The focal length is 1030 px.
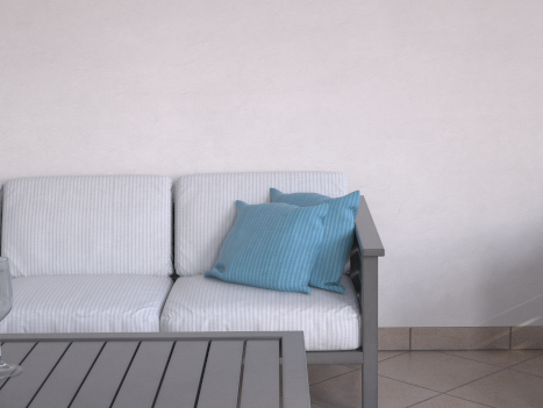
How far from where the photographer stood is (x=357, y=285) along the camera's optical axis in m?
4.01

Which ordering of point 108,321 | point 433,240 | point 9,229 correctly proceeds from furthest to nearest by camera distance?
point 433,240 > point 9,229 > point 108,321

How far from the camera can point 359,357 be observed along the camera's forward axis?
11.2 feet

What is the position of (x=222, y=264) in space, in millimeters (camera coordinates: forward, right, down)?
(3688, -176, 217)

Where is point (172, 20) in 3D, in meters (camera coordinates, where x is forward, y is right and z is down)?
(4.04, -0.39, -0.72)

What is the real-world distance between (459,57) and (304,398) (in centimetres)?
213

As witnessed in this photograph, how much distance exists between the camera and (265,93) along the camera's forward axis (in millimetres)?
4079

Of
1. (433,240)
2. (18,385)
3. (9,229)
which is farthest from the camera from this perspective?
(433,240)

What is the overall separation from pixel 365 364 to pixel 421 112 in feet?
3.78

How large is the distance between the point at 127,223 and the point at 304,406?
5.90 ft

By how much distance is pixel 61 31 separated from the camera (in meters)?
4.05

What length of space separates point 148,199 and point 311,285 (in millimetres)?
757

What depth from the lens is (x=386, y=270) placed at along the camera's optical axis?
4.19 metres

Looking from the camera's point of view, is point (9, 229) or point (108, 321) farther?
point (9, 229)

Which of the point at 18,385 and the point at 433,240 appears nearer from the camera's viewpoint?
the point at 18,385

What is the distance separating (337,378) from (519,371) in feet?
2.27

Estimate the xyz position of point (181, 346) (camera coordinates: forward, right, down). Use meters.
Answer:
(2.71, -0.24, 0.38)

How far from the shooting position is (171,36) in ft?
13.3

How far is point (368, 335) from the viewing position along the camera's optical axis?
3.39 m

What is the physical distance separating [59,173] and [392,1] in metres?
1.48

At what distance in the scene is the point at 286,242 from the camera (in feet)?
11.7

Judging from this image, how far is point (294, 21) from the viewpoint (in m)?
4.04

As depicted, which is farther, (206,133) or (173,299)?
(206,133)
